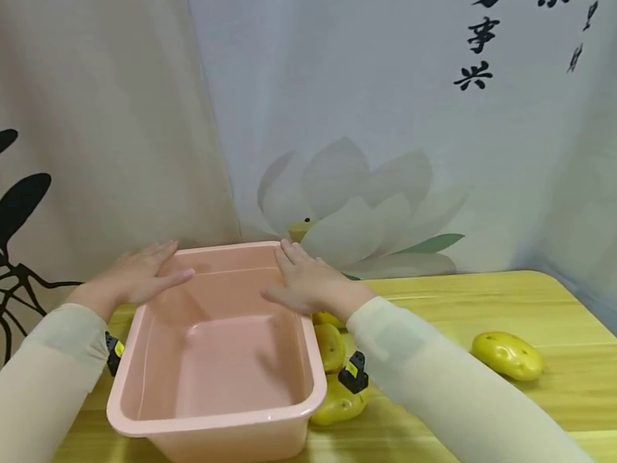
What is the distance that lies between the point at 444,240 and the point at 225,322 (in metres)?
0.443

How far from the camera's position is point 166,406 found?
504 millimetres

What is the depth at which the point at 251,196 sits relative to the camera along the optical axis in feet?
2.046

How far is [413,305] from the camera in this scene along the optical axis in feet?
2.328

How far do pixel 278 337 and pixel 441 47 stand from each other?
529 millimetres

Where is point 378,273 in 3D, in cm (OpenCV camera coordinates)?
(13.9, 9.5, 77.0)

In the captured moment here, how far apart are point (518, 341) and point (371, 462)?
28.7 cm

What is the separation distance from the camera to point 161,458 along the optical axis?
45.4 centimetres

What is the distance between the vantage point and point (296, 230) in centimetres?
67.7

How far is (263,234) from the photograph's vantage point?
0.672m

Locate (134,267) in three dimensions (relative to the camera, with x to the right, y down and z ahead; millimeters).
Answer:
(-239, 55, 481)

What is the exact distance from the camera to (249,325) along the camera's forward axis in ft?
2.115

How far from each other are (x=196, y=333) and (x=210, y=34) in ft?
1.662

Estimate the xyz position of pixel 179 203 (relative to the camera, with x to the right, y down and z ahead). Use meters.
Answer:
(-0.221, -0.054, 0.611)

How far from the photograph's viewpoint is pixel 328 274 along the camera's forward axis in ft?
1.517

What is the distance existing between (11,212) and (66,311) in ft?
1.013

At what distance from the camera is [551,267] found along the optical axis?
81.3 cm

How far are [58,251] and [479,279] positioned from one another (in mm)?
802
